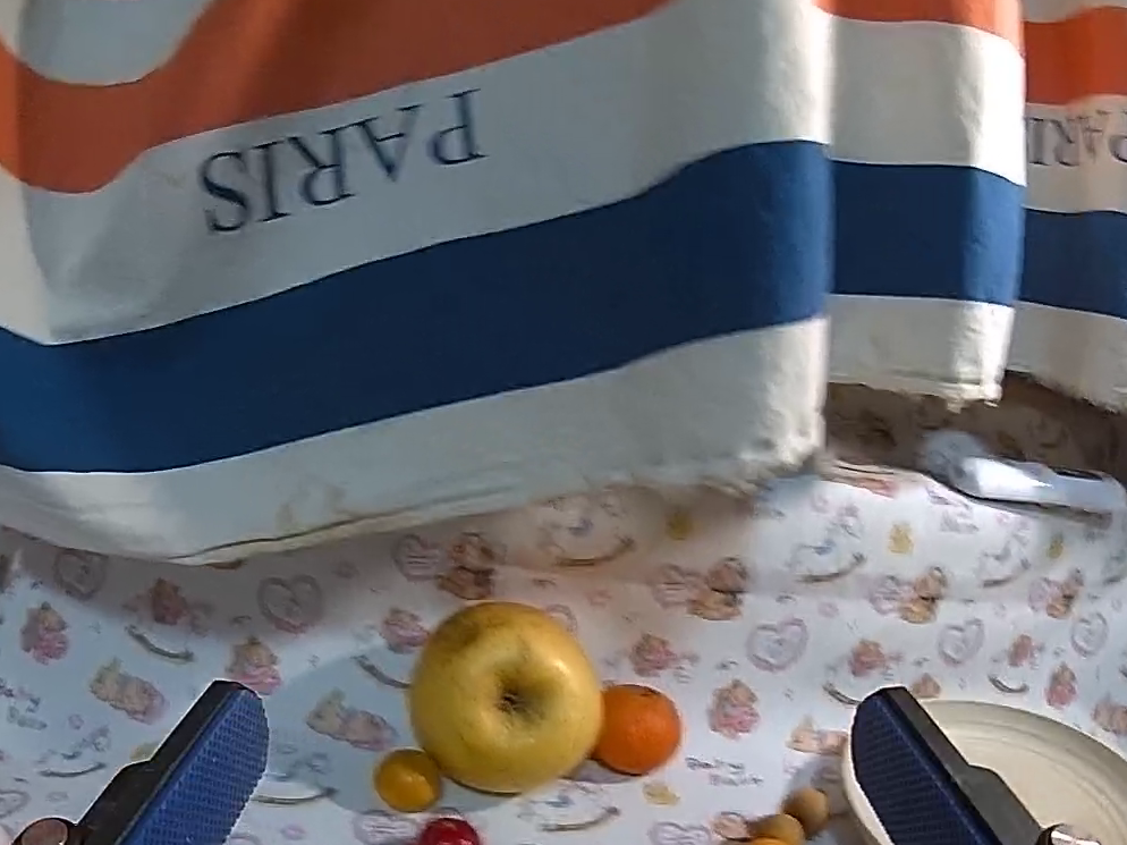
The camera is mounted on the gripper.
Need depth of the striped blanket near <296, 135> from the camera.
Approx. 25.2 centimeters

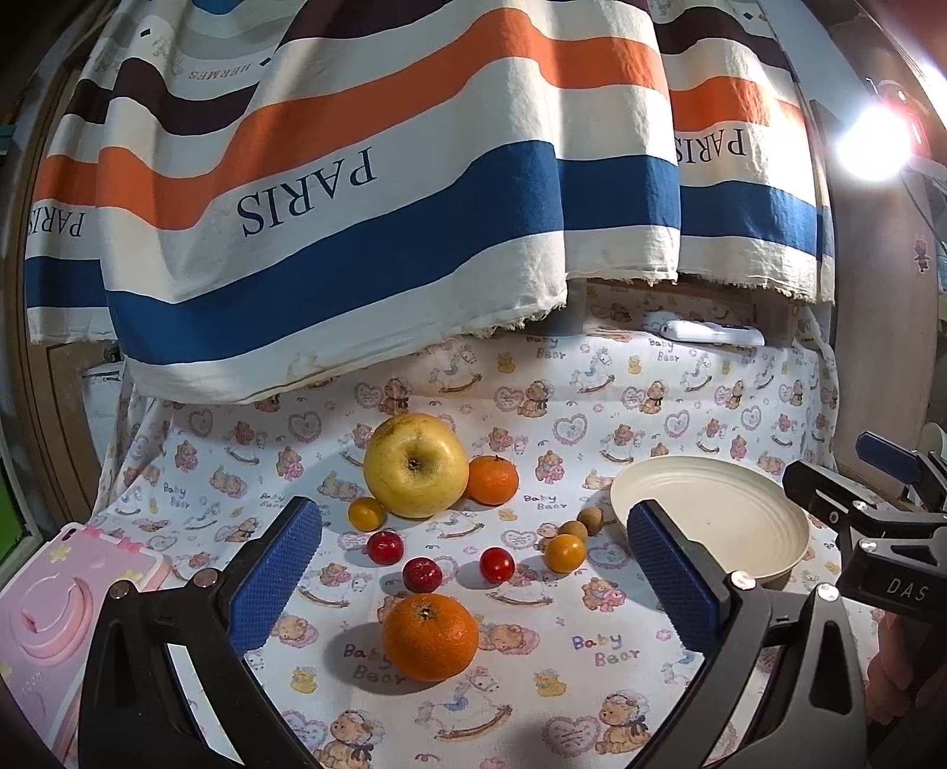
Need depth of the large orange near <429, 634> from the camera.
Approx. 14.3 centimeters

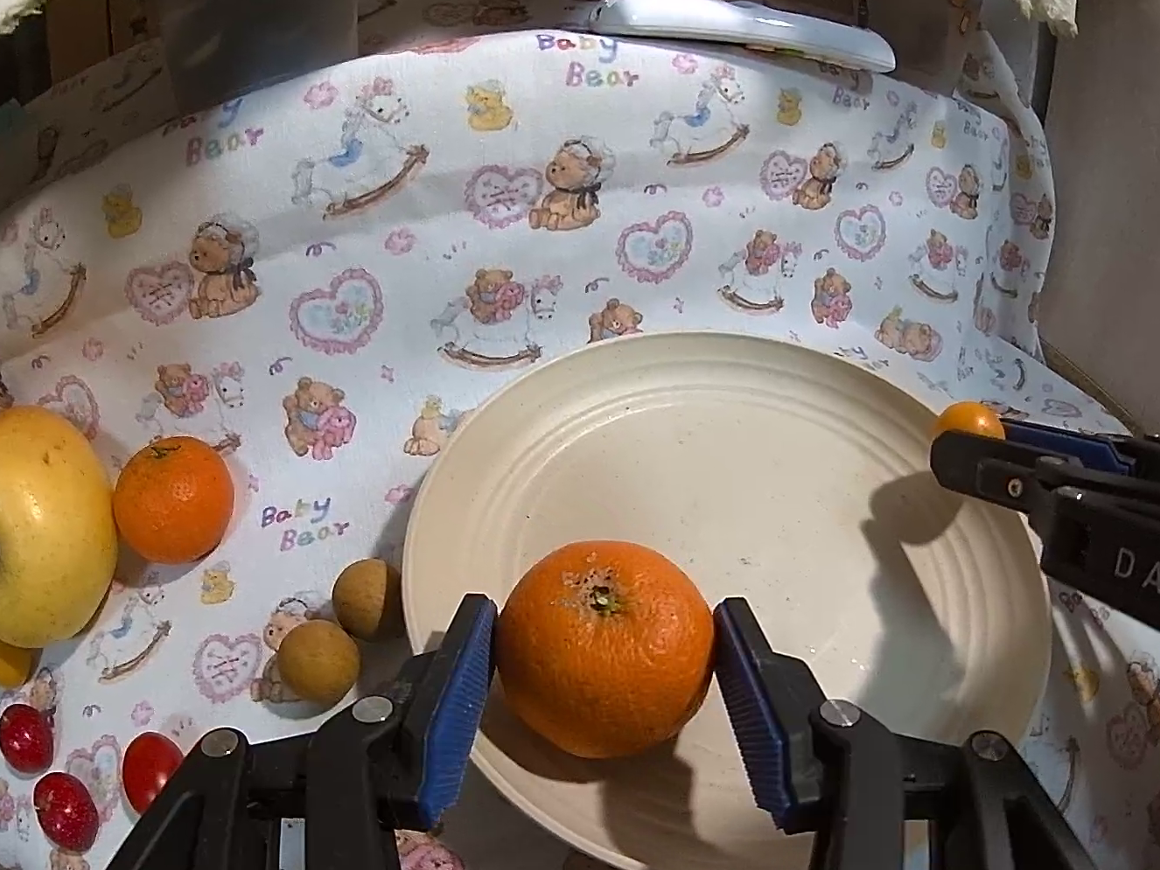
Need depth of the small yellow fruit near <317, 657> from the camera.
Approx. 12.1 centimeters

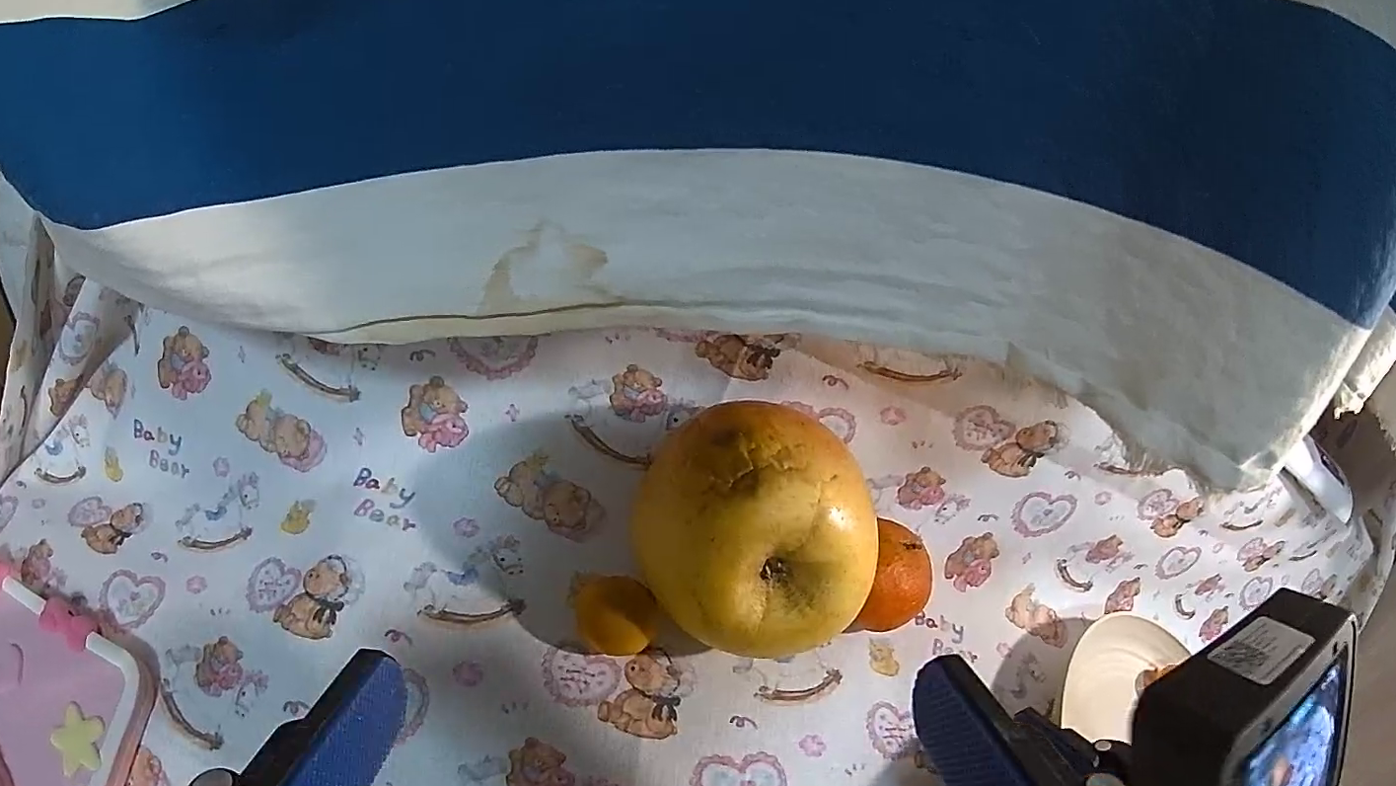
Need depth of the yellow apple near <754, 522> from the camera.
Approx. 17.8 centimeters

